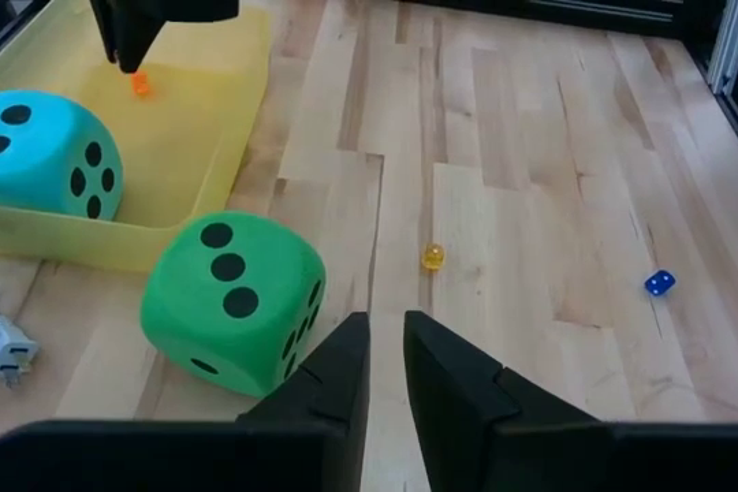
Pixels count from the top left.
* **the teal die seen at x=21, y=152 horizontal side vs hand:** left
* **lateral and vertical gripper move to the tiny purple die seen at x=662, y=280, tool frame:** right 21.9 centimeters, down 7.5 centimeters
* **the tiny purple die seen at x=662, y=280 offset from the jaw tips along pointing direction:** 19.9 centimeters
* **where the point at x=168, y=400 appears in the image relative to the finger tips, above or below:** below
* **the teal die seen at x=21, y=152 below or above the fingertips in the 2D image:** above
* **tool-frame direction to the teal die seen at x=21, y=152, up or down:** up
